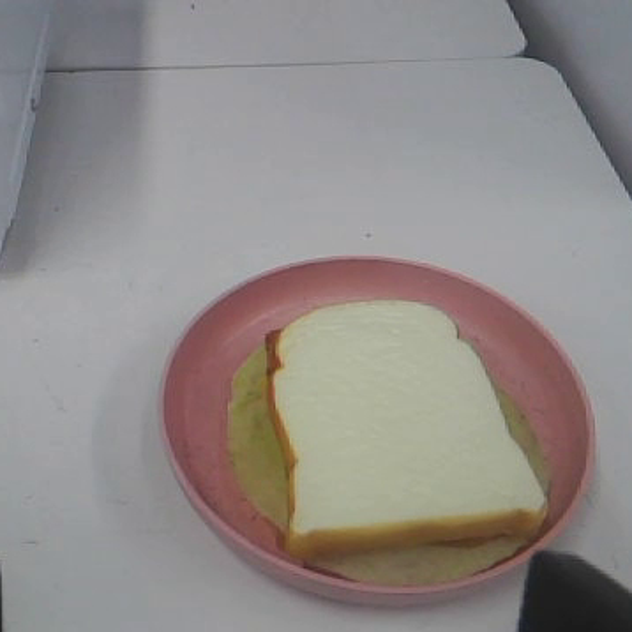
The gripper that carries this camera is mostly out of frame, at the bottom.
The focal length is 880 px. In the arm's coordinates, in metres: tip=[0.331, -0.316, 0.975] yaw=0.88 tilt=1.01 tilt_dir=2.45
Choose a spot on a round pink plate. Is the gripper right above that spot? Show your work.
Round pink plate: at (207, 382)
Going straight down, the gripper lands: below the image
Error right in the image ≈ -0.020 m
Error up in the image ≈ 0.228 m
Image right, in the arm's axes = (cos(yaw), sin(yaw)) = (cos(0.88), sin(0.88)) = (0.637, 0.771)
Image up, in the arm's axes = (-sin(yaw), cos(yaw)) = (-0.771, 0.637)
Move = error right * image right + error up * image up = -0.020 * (0.637, 0.771) + 0.228 * (-0.771, 0.637) = (-0.189, 0.130) m
Target = tip + move = (0.331, -0.316) + (-0.189, 0.130) = (0.142, -0.186) m
Distance to move = sqrt((-0.189)^2 + 0.130^2) = 0.229 m
Lined up (within 0.02 m)? 0.229 >= 0.02, so no
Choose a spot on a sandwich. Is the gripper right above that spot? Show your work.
Sandwich: at (403, 428)
Going straight down, the gripper lands: below the image
Error right in the image ≈ 0.069 m
Error up in the image ≈ 0.172 m
Image right, in the arm's axes = (cos(yaw), sin(yaw)) = (cos(0.88), sin(0.88)) = (0.637, 0.771)
Image up, in the arm's axes = (-sin(yaw), cos(yaw)) = (-0.771, 0.637)
Move = error right * image right + error up * image up = 0.069 * (0.637, 0.771) + 0.172 * (-0.771, 0.637) = (-0.089, 0.163) m
Target = tip + move = (0.331, -0.316) + (-0.089, 0.163) = (0.242, -0.153) m
Distance to move = sqrt((-0.089)^2 + 0.163^2) = 0.186 m
Lined up (within 0.02 m)? 0.186 >= 0.02, so no
